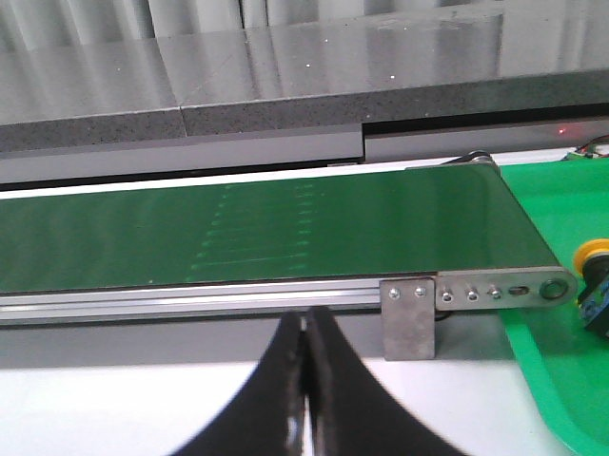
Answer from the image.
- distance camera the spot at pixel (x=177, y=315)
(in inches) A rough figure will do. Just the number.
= 13
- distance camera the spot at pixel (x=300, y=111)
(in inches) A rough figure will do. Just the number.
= 22
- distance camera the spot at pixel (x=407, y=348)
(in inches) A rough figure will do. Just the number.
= 13
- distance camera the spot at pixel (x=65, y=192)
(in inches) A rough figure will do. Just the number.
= 25
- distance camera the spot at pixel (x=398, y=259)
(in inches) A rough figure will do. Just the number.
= 12
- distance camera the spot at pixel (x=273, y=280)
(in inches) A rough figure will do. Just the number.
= 12
